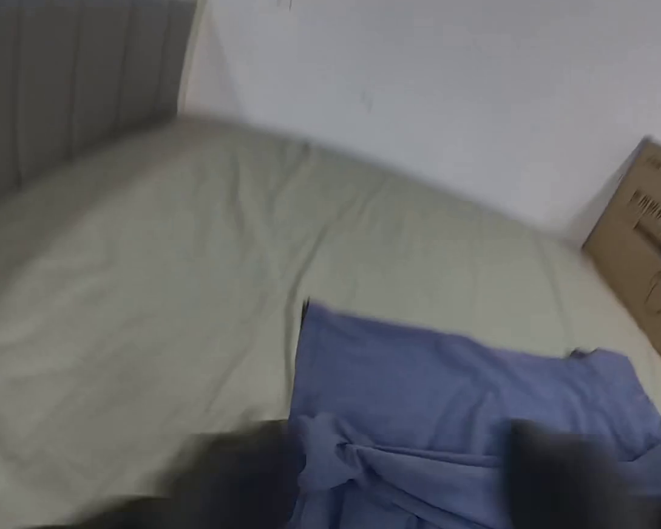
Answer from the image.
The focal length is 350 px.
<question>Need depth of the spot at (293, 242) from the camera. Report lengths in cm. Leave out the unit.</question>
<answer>54.8</answer>
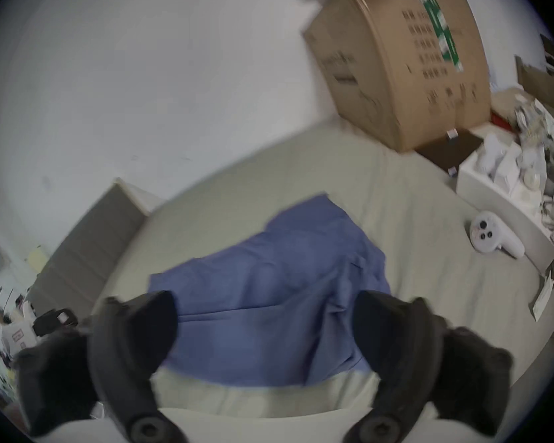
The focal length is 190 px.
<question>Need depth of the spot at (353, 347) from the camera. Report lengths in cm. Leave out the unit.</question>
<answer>20.6</answer>
